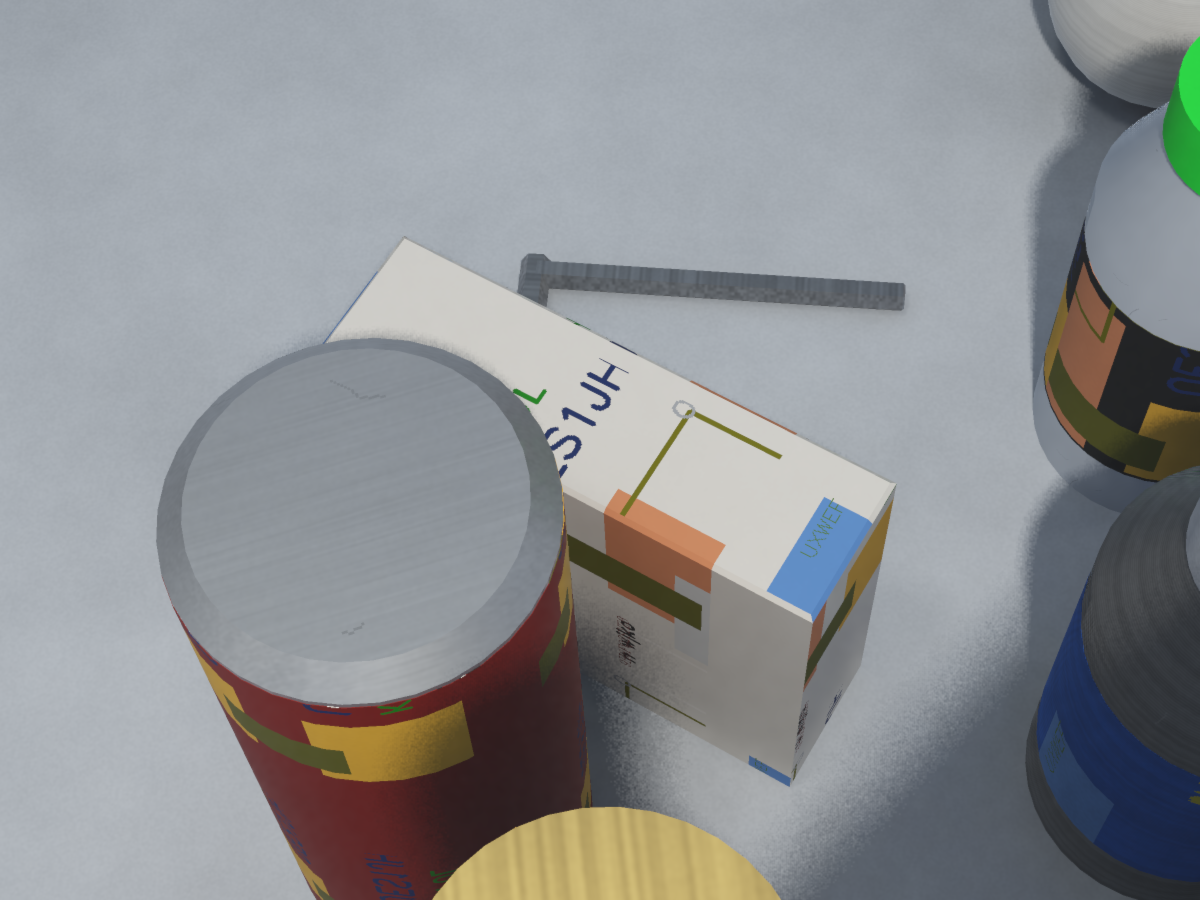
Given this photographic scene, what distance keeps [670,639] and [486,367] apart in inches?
2.25

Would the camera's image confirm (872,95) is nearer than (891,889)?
No

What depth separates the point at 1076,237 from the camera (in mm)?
461

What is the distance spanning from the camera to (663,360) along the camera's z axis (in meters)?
0.451

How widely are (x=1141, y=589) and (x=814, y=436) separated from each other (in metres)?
0.116

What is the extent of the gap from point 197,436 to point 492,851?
0.140 m

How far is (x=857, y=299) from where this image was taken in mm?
451

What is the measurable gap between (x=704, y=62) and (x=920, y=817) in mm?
174

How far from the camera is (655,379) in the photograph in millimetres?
361

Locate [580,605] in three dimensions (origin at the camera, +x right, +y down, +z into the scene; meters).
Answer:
(-0.003, 0.027, 0.390)

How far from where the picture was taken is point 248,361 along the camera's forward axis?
17.84 inches

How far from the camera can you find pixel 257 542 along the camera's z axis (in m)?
0.285

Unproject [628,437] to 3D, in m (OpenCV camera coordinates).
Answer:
(0.005, -0.002, 0.356)

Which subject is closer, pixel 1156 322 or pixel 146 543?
pixel 1156 322

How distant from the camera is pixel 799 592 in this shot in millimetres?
342

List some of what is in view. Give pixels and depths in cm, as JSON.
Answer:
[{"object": "can", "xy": [382, 608], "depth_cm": 28.0}, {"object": "hex key", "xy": [704, 285], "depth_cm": 45.2}]

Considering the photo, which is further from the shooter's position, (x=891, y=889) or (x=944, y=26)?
(x=944, y=26)

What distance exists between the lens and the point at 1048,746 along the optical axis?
15.18 inches
